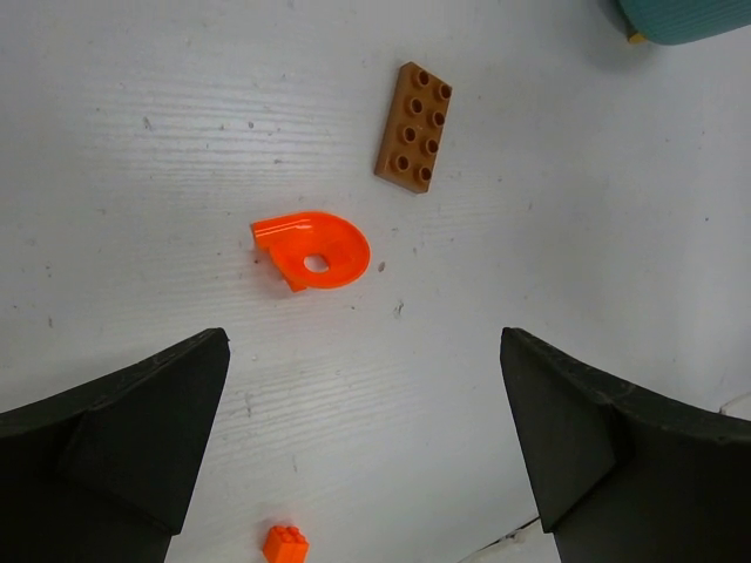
If something is placed just right of the orange lego located at [285, 545] in the picture, is it on the side of the orange lego located at [285, 545] that faces the brown lego located at [411, 143]?
Answer:
Yes
If this photo were flipped left to right, would the brown lego located at [411, 143] appear to the right or left of the orange lego located at [285, 545]?
Answer:
Left
